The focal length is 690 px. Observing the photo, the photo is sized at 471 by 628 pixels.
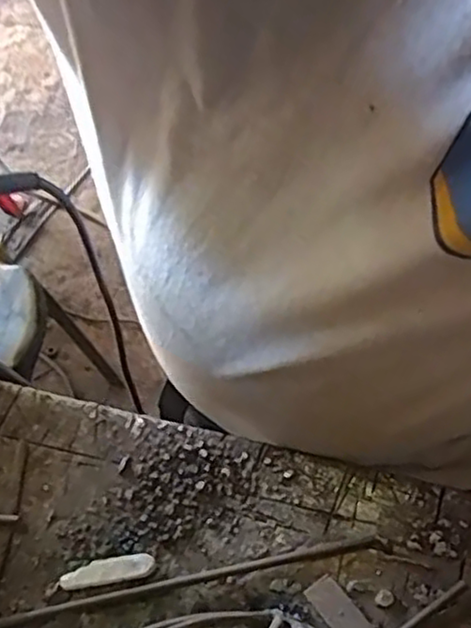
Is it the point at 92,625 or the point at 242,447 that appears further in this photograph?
the point at 242,447

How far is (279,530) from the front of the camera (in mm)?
340

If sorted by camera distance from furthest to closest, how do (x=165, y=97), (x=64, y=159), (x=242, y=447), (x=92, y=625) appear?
1. (x=64, y=159)
2. (x=242, y=447)
3. (x=92, y=625)
4. (x=165, y=97)

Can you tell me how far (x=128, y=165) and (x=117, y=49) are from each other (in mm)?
56

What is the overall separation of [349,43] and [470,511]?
0.732ft

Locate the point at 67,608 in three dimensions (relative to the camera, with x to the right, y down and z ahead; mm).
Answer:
(-86, 150, 334)

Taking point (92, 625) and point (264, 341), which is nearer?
point (264, 341)

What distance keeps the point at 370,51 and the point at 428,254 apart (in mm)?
60

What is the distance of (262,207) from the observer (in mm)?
273

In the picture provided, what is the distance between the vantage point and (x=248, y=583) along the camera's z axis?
1.077 feet

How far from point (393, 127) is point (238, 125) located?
0.205 ft

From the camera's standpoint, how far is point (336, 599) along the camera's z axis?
0.311 m

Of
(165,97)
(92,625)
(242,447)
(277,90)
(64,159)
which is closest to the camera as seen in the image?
(277,90)

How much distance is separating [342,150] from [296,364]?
0.295ft

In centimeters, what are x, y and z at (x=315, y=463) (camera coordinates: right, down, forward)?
(4.2, 8.0, 35.5)

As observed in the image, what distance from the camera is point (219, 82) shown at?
0.256m

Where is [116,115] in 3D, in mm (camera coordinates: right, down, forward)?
(-46, -75, 302)

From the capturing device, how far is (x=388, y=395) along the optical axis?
0.298 meters

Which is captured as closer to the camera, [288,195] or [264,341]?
[288,195]

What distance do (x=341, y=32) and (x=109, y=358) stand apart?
4.245 feet

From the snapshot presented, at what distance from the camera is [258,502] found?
0.349 metres

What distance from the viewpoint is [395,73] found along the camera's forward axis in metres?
0.214

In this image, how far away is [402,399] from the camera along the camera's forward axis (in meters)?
0.299
